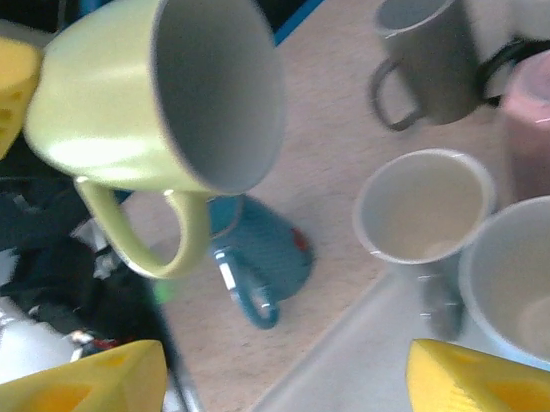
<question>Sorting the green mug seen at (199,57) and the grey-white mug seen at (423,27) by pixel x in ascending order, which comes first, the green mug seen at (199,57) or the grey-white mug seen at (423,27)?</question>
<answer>the green mug</answer>
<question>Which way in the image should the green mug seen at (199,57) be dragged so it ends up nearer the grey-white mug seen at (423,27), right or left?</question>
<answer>right</answer>
